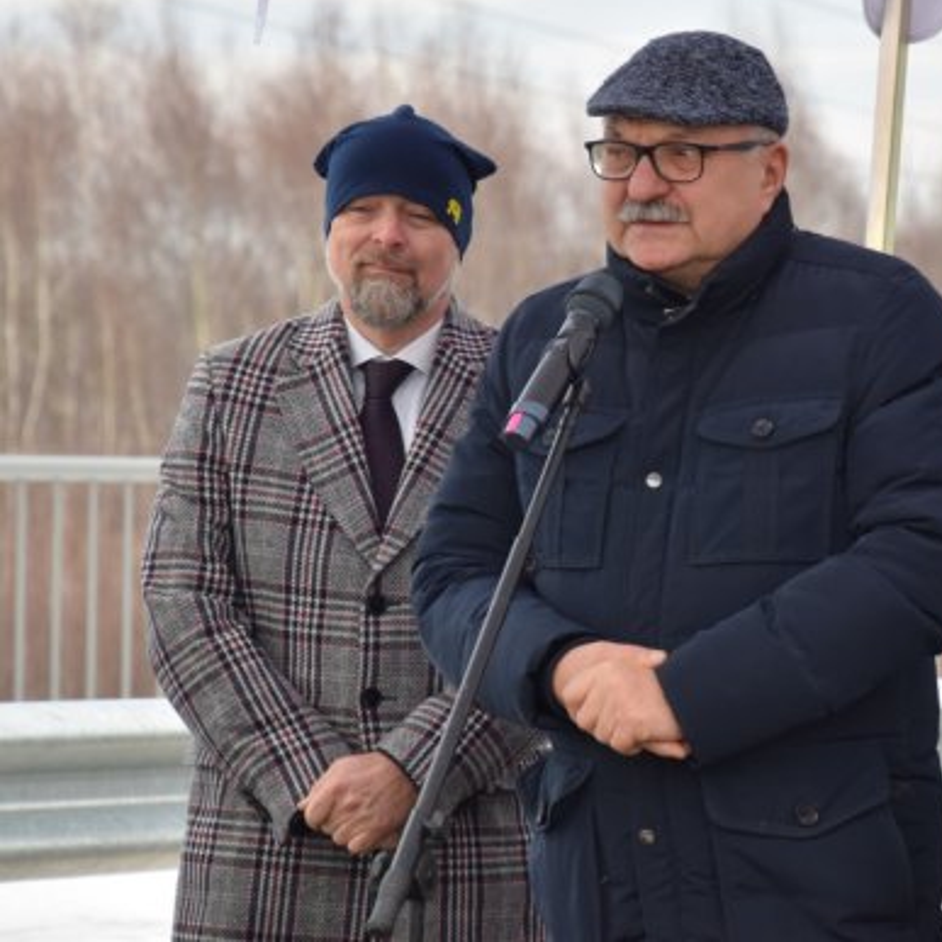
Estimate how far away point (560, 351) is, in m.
5.65
